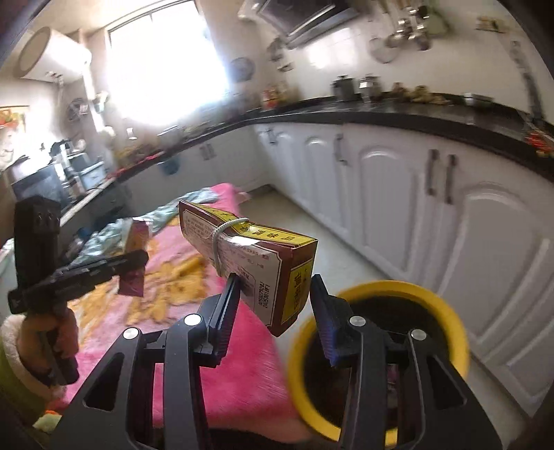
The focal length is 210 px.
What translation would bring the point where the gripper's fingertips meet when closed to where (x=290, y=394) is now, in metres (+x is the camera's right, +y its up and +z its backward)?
(0.018, -0.165, -0.070)

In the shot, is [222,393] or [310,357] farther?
[310,357]

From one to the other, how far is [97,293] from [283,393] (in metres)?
0.566

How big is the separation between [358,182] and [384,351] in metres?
0.771

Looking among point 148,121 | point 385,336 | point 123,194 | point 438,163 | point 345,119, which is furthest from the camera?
point 148,121

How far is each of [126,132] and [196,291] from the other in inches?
86.53

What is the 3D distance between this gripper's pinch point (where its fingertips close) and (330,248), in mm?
1095

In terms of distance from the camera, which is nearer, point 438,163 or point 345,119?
point 438,163

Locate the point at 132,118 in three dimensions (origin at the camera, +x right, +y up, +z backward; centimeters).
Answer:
(-148.3, 113.2, -161.9)

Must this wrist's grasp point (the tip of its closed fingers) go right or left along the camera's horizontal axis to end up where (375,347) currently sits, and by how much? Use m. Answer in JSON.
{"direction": "right", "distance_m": 0.036}

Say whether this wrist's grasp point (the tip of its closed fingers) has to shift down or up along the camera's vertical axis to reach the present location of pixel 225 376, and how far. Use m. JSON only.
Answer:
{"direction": "down", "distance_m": 0.151}

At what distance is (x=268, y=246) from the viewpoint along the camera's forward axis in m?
0.106

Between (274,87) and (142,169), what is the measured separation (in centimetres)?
146.0

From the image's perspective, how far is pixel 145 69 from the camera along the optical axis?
56.81 inches

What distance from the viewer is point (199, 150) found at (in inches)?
63.85

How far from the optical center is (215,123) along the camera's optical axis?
77.69 inches

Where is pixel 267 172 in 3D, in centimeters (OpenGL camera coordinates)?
(-6.4, 49.8, -187.3)

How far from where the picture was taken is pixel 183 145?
1567 millimetres

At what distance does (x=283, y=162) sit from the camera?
1.404 metres

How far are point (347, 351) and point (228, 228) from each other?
0.098m

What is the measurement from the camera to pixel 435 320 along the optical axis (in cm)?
24.6

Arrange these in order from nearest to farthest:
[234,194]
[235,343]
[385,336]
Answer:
[385,336], [235,343], [234,194]

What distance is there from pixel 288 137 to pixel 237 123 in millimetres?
771

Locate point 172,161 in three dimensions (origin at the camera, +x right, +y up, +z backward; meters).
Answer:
(-0.835, 0.544, -1.540)

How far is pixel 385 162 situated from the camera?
56.8 centimetres

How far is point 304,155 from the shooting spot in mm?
1062

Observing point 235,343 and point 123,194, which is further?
point 123,194
